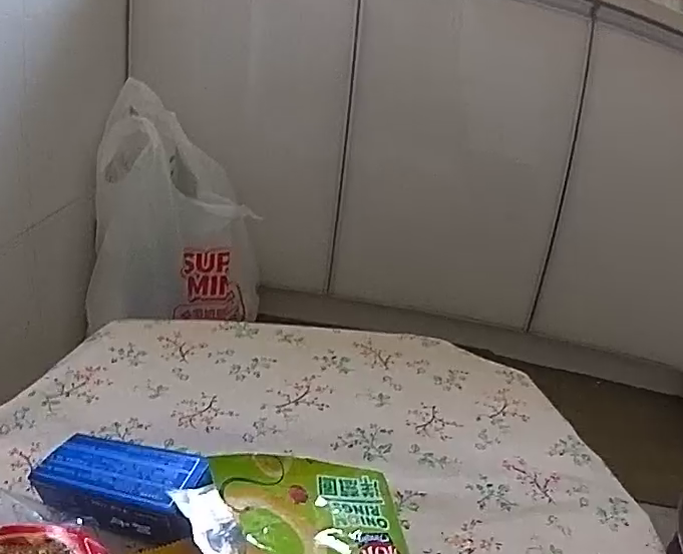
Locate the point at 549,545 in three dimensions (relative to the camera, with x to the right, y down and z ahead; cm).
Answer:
(16.5, 19.1, 42.0)

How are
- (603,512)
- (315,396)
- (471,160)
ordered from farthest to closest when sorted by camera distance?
(471,160) → (315,396) → (603,512)

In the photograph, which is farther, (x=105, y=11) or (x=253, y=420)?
(x=105, y=11)

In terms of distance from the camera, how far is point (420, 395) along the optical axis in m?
0.587

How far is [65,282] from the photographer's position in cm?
91.1

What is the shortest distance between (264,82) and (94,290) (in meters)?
0.466

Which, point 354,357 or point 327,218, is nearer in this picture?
point 354,357

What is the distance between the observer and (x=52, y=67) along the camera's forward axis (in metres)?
0.787

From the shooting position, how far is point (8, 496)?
311 millimetres

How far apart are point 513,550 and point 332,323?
0.843m

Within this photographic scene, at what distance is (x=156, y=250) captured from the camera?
3.105 ft

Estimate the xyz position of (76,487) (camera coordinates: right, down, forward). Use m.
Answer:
(-0.164, 0.128, 0.343)

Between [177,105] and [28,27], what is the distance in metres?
0.386

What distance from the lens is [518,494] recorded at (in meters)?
0.464

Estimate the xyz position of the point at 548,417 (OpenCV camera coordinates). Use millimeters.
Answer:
(211, 129, 590)

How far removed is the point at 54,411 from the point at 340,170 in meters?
0.746

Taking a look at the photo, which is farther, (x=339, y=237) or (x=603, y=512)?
(x=339, y=237)

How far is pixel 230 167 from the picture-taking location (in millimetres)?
1117

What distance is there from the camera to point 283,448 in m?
0.477

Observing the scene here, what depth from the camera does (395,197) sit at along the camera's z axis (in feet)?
3.692

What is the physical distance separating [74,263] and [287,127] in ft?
1.435

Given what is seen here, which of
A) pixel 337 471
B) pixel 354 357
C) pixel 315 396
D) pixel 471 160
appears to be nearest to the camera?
pixel 337 471

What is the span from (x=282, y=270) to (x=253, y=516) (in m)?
0.890
